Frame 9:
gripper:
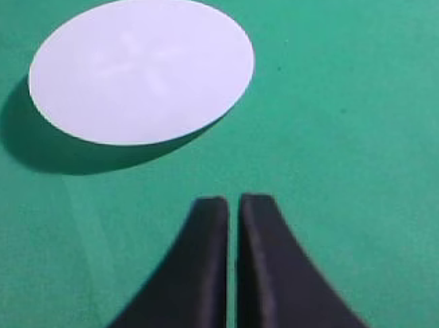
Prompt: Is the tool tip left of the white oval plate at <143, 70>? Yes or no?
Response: No.

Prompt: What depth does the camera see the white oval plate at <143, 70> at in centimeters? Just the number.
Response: 34.8

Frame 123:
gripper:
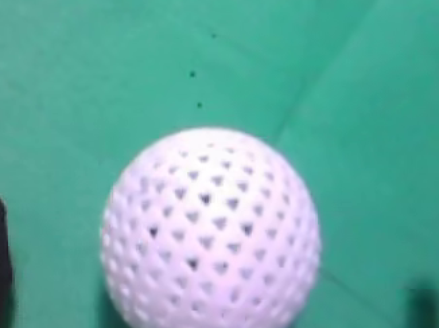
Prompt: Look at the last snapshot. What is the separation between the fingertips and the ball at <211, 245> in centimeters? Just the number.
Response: 1.5

